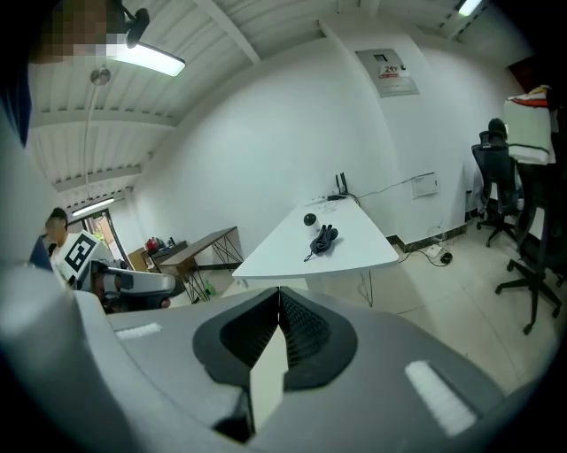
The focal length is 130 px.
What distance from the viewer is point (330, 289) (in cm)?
113.7

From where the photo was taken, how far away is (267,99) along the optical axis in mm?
1185

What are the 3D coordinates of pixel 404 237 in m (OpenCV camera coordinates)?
(1.286, 0.160, 1.106)

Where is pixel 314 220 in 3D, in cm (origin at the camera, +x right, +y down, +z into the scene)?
(14.3, -0.7, 56.5)

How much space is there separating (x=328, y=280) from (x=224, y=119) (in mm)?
2264

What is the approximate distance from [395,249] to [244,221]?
1.88 meters

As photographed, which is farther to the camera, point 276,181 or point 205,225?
point 205,225

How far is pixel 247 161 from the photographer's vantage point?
4.892 feet

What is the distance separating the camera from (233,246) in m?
1.96

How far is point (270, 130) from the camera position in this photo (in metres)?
1.30

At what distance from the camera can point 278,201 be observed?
5.115 ft

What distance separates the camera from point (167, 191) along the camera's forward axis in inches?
80.01

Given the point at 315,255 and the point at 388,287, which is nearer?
the point at 315,255

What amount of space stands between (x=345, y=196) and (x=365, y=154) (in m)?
0.52

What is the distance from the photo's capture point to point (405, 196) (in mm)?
1025

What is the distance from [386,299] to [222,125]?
2.50 metres

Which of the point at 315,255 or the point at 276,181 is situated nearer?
the point at 315,255
